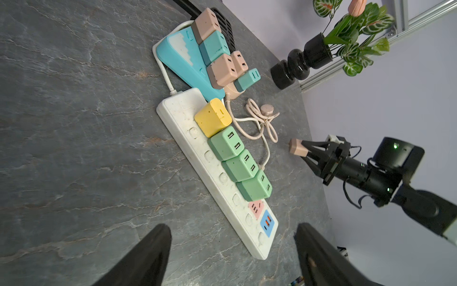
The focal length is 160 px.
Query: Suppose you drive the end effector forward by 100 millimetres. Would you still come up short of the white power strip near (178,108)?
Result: yes
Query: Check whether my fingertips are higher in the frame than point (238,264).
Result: yes
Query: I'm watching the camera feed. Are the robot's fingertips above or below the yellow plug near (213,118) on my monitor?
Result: below
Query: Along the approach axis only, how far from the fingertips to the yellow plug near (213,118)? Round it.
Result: 16 centimetres
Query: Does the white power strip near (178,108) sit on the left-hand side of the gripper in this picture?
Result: yes
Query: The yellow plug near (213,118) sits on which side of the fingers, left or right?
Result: left
